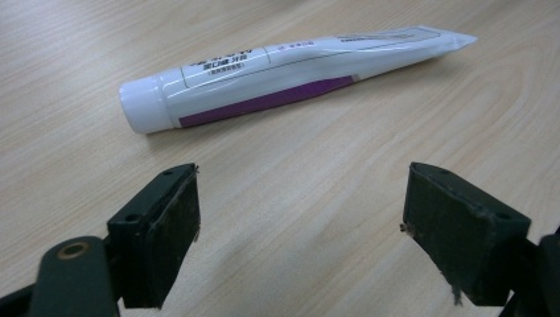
Q1. Does the white toothpaste tube at x=255, y=79 measure less than 5 centimeters from side to side? True or false?
A1. true

